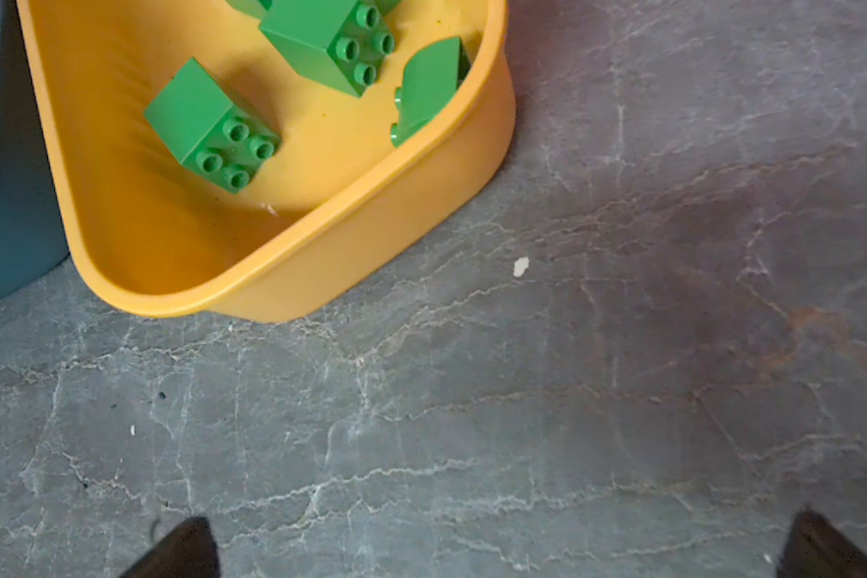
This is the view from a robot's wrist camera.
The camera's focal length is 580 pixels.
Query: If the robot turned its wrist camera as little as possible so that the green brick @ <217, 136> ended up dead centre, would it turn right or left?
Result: Left
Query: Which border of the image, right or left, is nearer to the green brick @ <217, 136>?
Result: Left
